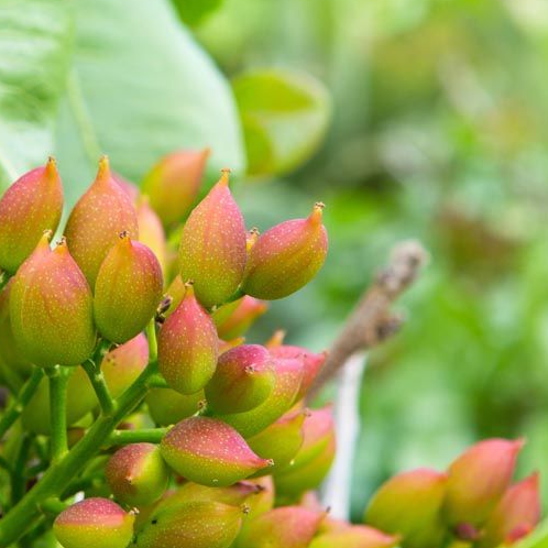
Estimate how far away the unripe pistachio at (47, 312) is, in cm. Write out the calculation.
Edge pixels: (43, 242), (58, 367)
Real span ≈ 2.1 cm
Span in pixels = √((58 − 43)² + (367 − 242)²) = 126 px
Focal length ≈ 5010 px
Distance = focal length × real span ÷ span in pixels = 5010 × 2.1 ÷ 126 = 83.5 cm
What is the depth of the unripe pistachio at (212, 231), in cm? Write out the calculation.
Edge pixels: (224, 171), (223, 304)
Real span ≈ 2.2 cm
Span in pixels = √((224 − 223)² + (304 − 171)²) = 133 px
Distance = focal length × real span ÷ span in pixels = 5010 × 2.2 ÷ 133 = 82.9 cm
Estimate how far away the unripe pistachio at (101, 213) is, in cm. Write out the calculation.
Edge pixels: (131, 189), (71, 254)
Real span ≈ 1.5 cm
Span in pixels = √((131 − 71)² + (254 − 189)²) = 88 px
Distance = focal length × real span ÷ span in pixels = 5010 × 1.5 ÷ 88 = 85.4 cm
